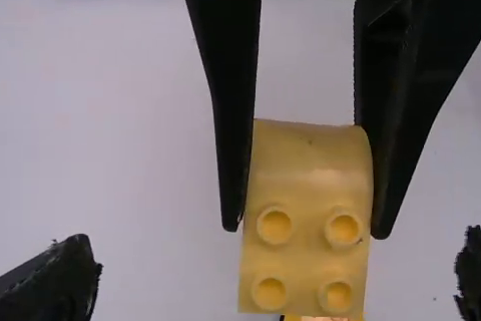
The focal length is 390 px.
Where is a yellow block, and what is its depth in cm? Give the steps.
Position in the image: (309, 215)
Opposite edges: (300, 315), (313, 125)
Span in pixels = sqrt((313 - 300)^2 + (315 - 125)^2) = 190 px
True span ≈ 4.7 cm
Distance = focal length * true span / span in pixels = 390 * 4.7 / 190 = 9.6 cm
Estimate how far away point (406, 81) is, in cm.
8.4
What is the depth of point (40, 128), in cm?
36.7
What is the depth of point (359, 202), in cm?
9.5
